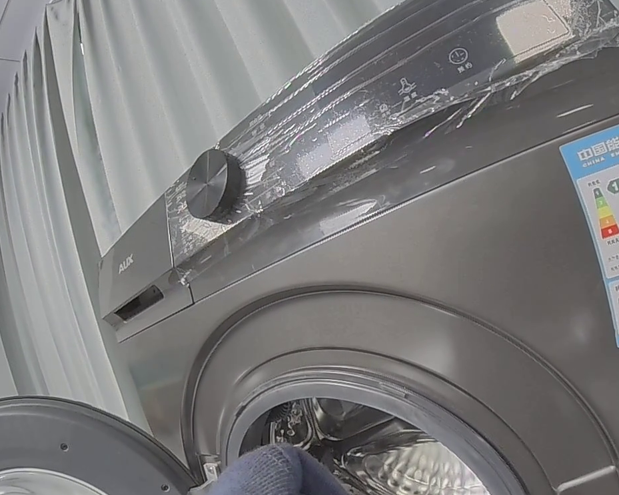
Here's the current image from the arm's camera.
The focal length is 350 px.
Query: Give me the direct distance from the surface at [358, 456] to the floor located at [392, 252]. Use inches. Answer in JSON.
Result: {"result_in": null}
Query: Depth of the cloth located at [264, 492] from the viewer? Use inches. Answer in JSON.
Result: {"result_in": 2.6}
